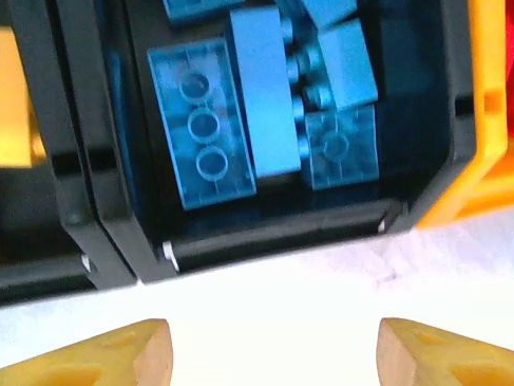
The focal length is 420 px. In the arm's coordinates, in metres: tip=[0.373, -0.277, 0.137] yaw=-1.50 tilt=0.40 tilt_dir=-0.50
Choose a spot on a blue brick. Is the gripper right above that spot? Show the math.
Blue brick: pixel (190, 74)
Spot straight below the gripper: (230, 252)
Gap right in the picture ~ -0.013 m
Gap up in the picture ~ 0.070 m
Picture right, in the arm's axes = (cos(yaw), sin(yaw)) = (cos(-1.50), sin(-1.50)) = (0.071, -0.997)
Picture up, in the arm's axes = (-sin(yaw), cos(yaw)) = (0.997, 0.071)
Move = gap right * picture right + gap up * picture up = -0.013 * (0.071, -0.997) + 0.070 * (0.997, 0.071) = (0.069, 0.018) m
Goal = tip + move = (0.373, -0.277) + (0.069, 0.018) = (0.442, -0.259) m
Distance to move = sqrt(0.069**2 + 0.018**2) = 0.071 m
Lined up (within 0.02 m)? 0.071 >= 0.02, so no
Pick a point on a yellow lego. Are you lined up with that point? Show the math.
Yellow lego: pixel (3, 124)
Spot straight below the gripper: (230, 252)
Gap right in the picture ~ -0.080 m
Gap up in the picture ~ 0.051 m
Picture right, in the arm's axes = (cos(yaw), sin(yaw)) = (cos(-1.50), sin(-1.50)) = (0.071, -0.997)
Picture up, in the arm's axes = (-sin(yaw), cos(yaw)) = (0.997, 0.071)
Move = gap right * picture right + gap up * picture up = -0.080 * (0.071, -0.997) + 0.051 * (0.997, 0.071) = (0.045, 0.083) m
Goal = tip + move = (0.373, -0.277) + (0.045, 0.083) = (0.418, -0.194) m
Distance to move = sqrt(0.045**2 + 0.083**2) = 0.094 m
Lined up (within 0.02 m)? 0.094 >= 0.02, so no
